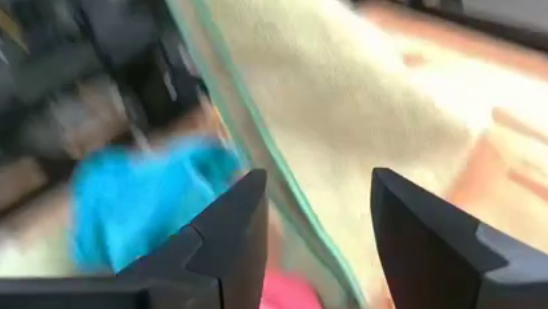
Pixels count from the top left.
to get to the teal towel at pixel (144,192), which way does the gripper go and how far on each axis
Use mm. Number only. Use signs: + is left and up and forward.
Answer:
[154, -176, 292]
